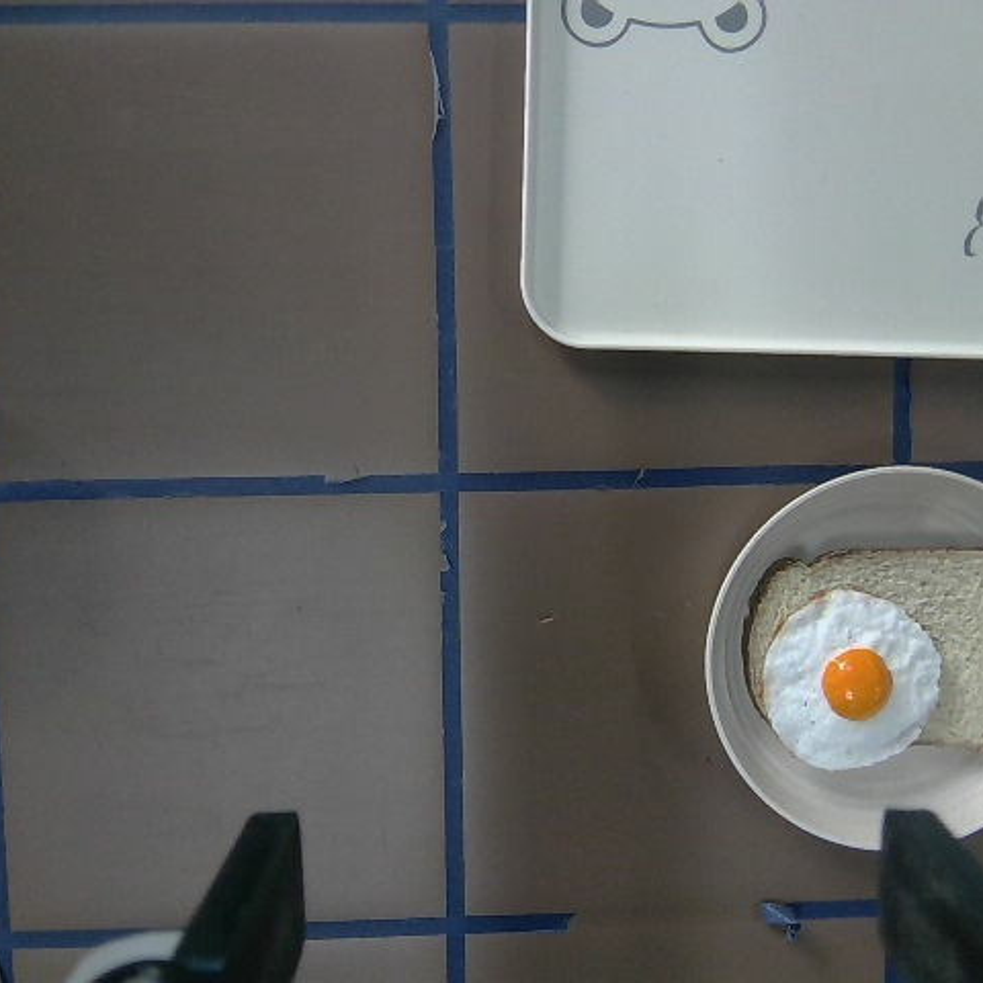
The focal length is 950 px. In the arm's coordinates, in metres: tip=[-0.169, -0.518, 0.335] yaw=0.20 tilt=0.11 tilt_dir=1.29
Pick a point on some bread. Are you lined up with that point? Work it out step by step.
Bread: pixel (957, 592)
Where the gripper would land: (507, 592)
Gap right in the image ≈ 0.232 m
Gap up in the image ≈ -0.003 m
Image right, in the arm's axes = (cos(yaw), sin(yaw)) = (cos(0.20), sin(0.20)) = (0.980, 0.199)
Image up, in the arm's axes = (-sin(yaw), cos(yaw)) = (-0.199, 0.980)
Move = gap right * image right + gap up * image up = 0.232 * (0.980, 0.199) + (-0.003) * (-0.199, 0.980) = (0.228, 0.043) m
Goal = tip + move = (-0.169, -0.518) + (0.228, 0.043) = (0.059, -0.475) m
Distance to move = sqrt(0.228^2 + 0.043^2) = 0.232 m
Lined up (within 0.02 m)? 0.232 >= 0.02, so no
